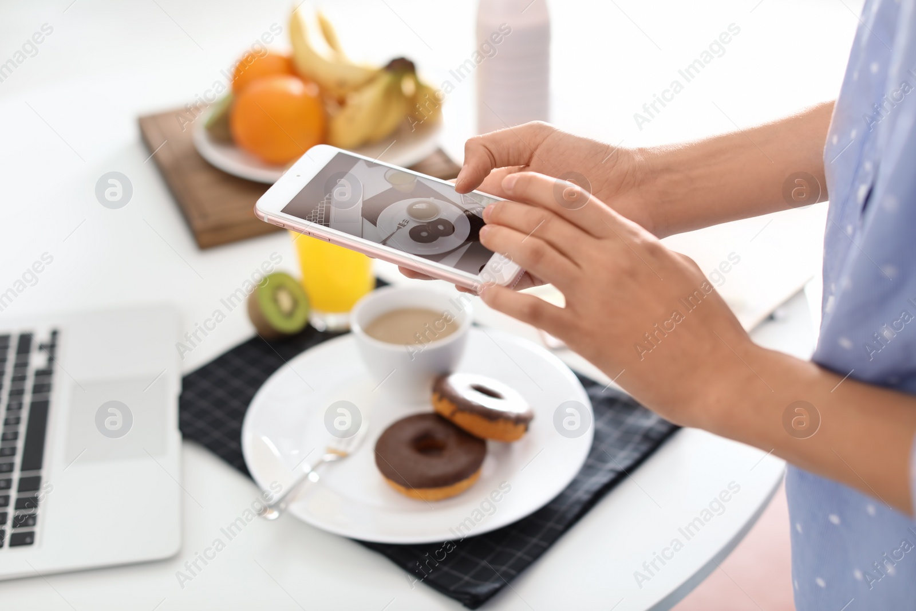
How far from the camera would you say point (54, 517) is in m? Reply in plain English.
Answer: Maybe 0.742m.
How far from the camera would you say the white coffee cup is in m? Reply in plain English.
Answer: Maybe 0.788m.
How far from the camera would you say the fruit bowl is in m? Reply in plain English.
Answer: Maybe 1.047m.
